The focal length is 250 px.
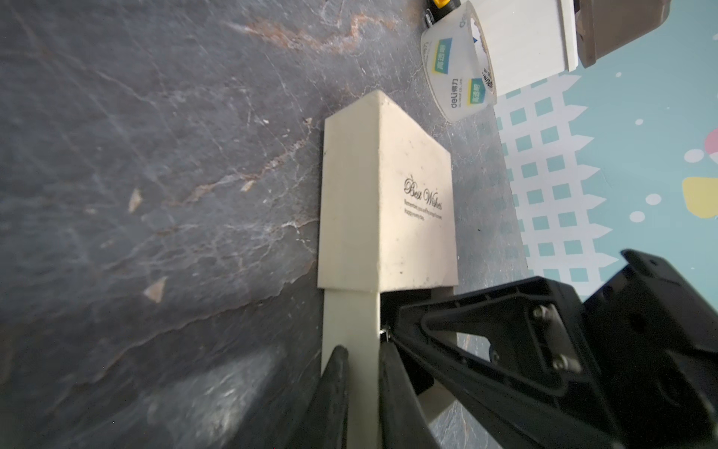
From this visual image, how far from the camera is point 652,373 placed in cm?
8.3

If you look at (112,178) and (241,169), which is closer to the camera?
(112,178)

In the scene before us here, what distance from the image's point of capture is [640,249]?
49.6 cm

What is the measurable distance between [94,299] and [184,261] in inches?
0.80

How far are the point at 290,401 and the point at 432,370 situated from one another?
6.1 cm

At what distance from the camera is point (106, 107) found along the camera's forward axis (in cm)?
6.9

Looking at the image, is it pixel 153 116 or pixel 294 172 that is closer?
pixel 153 116

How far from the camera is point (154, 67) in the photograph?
7.9cm

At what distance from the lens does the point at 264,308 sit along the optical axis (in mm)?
94

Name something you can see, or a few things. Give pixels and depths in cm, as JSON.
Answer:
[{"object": "beige jewelry box", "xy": [411, 186], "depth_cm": 12.4}]

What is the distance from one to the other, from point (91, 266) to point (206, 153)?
0.140 feet

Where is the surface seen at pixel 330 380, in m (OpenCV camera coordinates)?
(-0.009, 0.045, 0.075)

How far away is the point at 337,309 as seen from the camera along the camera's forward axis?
0.351 ft

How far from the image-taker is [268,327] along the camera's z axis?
93 mm

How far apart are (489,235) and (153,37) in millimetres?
384

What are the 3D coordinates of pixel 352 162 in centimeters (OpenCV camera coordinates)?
(-0.4, -2.3, 11.4)

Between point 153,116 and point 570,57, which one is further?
point 570,57

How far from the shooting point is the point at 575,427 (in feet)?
0.277
